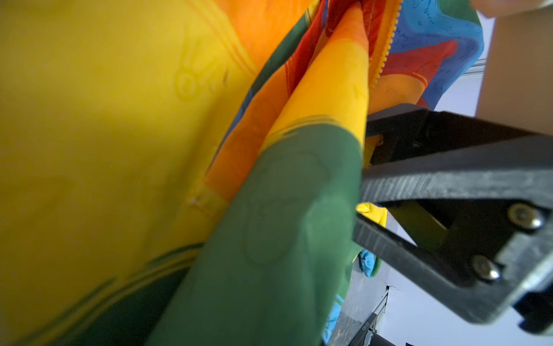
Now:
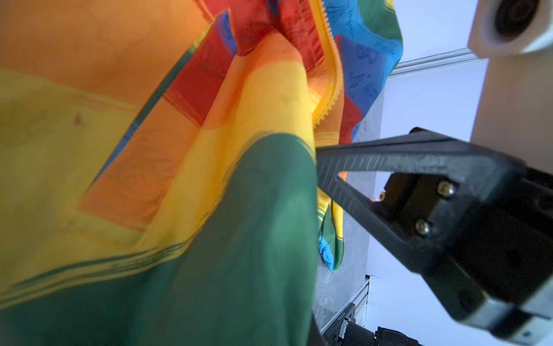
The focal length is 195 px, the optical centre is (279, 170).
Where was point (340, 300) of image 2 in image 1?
[366, 310]
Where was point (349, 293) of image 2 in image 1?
[373, 303]
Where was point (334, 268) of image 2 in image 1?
[371, 275]
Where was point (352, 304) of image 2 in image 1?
[373, 314]
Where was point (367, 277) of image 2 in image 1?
[387, 287]
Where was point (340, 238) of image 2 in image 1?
hidden
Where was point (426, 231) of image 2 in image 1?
moved
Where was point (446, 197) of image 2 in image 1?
moved
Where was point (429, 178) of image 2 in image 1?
moved
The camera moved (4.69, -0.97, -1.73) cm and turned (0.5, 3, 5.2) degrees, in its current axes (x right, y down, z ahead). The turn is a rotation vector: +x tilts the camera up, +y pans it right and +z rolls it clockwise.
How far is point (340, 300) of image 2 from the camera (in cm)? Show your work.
Same point in image 1: (366, 310)
Lens distortion: small, but non-square pixels can throw off triangulation
Depth ≈ 40.8 cm
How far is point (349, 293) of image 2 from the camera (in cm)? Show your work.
Same point in image 1: (373, 303)
Lens distortion: small, but non-square pixels can throw off triangulation
Depth ≈ 46.9 cm
